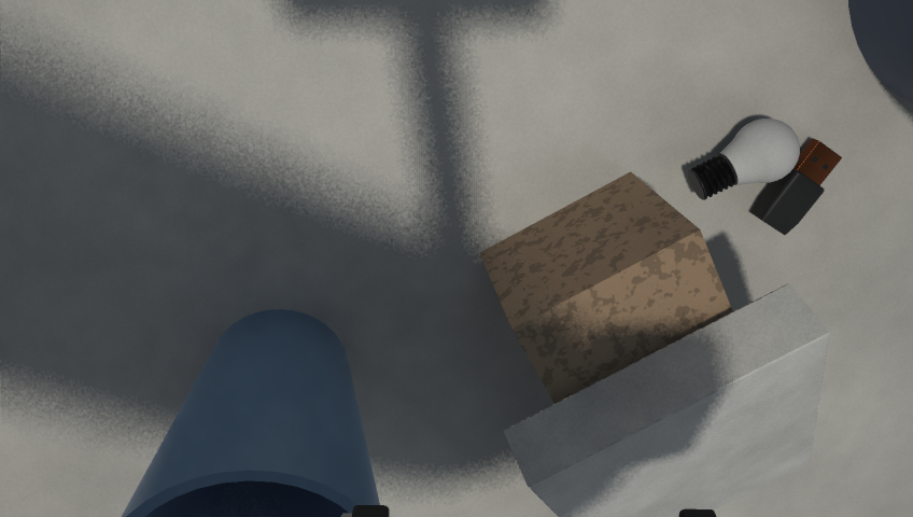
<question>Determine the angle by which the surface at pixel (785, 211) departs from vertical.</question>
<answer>89 deg</answer>
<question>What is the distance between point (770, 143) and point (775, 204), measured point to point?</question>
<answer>29 mm</answer>
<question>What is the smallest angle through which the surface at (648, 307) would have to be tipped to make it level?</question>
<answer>0 deg</answer>
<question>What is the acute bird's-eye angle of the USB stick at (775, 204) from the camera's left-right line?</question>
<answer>58 deg</answer>
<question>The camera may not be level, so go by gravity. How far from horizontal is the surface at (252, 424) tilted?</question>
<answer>84 deg</answer>
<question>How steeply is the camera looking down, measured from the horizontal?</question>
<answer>65 deg</answer>
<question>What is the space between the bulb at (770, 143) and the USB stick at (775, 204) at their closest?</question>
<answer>5 mm</answer>
